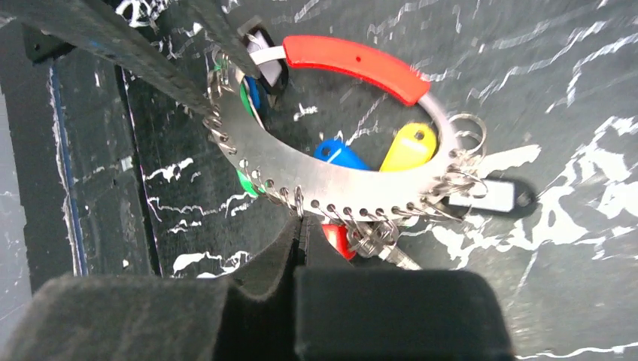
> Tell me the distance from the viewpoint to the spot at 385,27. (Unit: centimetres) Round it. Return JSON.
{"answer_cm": 19}
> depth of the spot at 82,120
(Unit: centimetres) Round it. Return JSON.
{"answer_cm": 26}
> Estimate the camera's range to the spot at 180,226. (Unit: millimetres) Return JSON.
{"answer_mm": 226}
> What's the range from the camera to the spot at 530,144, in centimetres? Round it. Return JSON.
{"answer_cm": 17}
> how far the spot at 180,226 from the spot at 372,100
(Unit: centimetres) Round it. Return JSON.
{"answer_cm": 15}
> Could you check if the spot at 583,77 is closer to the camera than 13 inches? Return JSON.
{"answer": true}
